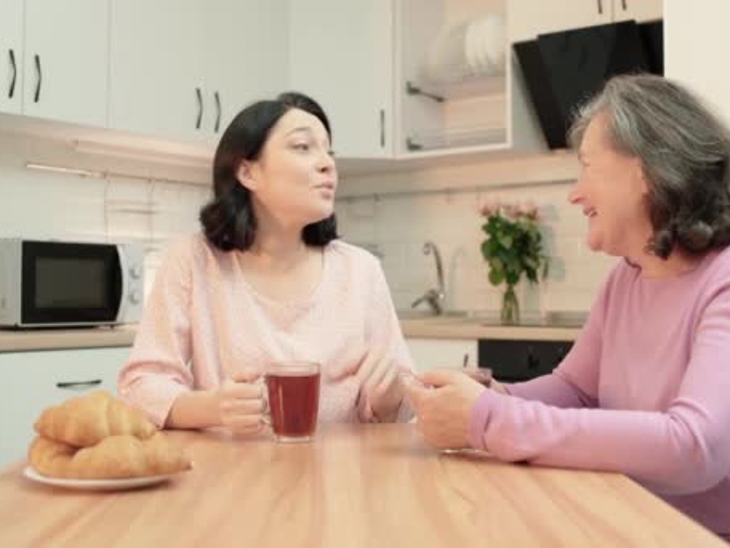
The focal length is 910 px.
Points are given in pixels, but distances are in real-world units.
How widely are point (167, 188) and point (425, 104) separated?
3.65 feet

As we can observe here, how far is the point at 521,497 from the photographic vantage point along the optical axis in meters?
0.93

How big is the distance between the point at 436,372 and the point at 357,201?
9.93 ft

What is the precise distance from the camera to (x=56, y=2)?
2.96m

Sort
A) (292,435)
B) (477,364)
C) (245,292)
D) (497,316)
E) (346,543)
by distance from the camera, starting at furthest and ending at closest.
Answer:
(497,316) > (477,364) > (245,292) > (292,435) > (346,543)

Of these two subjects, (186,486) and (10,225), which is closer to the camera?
(186,486)

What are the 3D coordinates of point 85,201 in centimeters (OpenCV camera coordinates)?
(-105, -27, 348)

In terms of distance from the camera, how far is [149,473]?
0.99 m

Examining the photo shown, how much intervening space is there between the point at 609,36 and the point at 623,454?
2348 mm

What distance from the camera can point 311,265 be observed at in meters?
1.81

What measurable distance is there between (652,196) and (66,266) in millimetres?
2131

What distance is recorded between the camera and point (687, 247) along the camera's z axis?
125 centimetres

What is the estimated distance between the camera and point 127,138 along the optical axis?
131 inches

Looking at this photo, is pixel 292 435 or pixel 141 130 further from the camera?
pixel 141 130

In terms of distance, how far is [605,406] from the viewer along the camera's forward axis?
140 centimetres

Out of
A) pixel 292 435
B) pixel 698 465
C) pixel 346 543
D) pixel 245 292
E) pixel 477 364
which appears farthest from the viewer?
pixel 477 364

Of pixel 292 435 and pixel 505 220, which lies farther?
pixel 505 220

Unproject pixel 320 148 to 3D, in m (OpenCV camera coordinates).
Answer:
(-0.09, -0.25, 1.79)

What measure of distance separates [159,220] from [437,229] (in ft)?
3.79

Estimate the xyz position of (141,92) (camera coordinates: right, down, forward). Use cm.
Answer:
(-77, -63, 320)

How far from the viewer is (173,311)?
1663mm

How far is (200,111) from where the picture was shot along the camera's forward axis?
3.40 meters

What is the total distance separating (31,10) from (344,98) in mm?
1268
